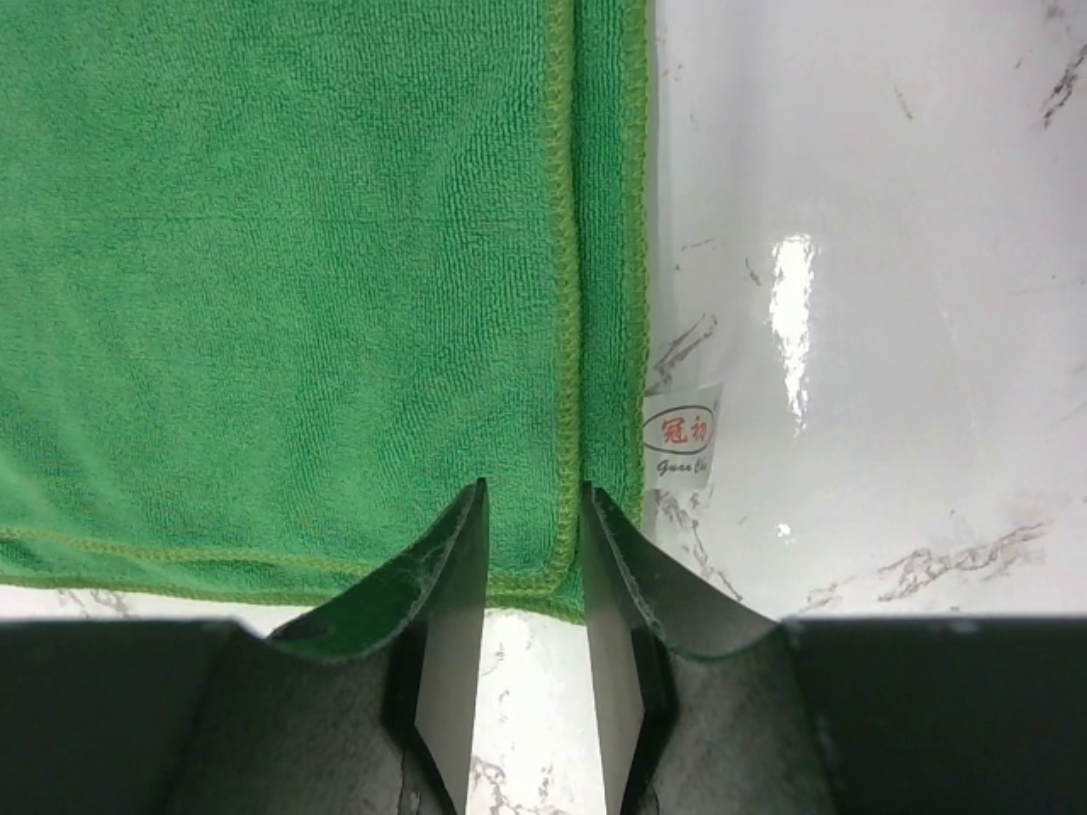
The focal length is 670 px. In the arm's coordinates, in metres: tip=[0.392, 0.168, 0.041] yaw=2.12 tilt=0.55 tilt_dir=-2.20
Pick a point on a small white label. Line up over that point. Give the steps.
Small white label: pixel (676, 420)
Going straight down, the gripper lands at: (550, 464)
Error right in the picture ≈ 0.031 m
Error up in the picture ≈ 0.012 m
Picture right, in the arm's axes = (cos(yaw), sin(yaw)) = (cos(2.12), sin(2.12)) = (-0.522, 0.853)
Picture up, in the arm's axes = (-sin(yaw), cos(yaw)) = (-0.853, -0.522)
Move = error right × picture right + error up × picture up = 0.031 × (-0.522, 0.853) + 0.012 × (-0.853, -0.522) = (-0.026, 0.020) m
Target = tip + move = (0.392, 0.168) + (-0.026, 0.020) = (0.366, 0.188) m
Distance to move = √((-0.026)² + 0.020²) = 0.033 m
Lined up before moving (within 0.02 m)? 0.033 ≥ 0.02, so no
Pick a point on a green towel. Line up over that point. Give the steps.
Green towel: pixel (323, 250)
Going straight down, the gripper lands at: (550, 464)
Error right in the picture ≈ -0.056 m
Error up in the picture ≈ 0.052 m
Picture right, in the arm's axes = (cos(yaw), sin(yaw)) = (cos(2.12), sin(2.12)) = (-0.522, 0.853)
Picture up, in the arm's axes = (-sin(yaw), cos(yaw)) = (-0.853, -0.522)
Move = error right × picture right + error up × picture up = -0.056 × (-0.522, 0.853) + 0.052 × (-0.853, -0.522) = (-0.015, -0.075) m
Target = tip + move = (0.392, 0.168) + (-0.015, -0.075) = (0.377, 0.093) m
Distance to move = √((-0.015)² + (-0.075)²) = 0.076 m
Lined up before moving (within 0.02 m)? 0.076 ≥ 0.02, so no
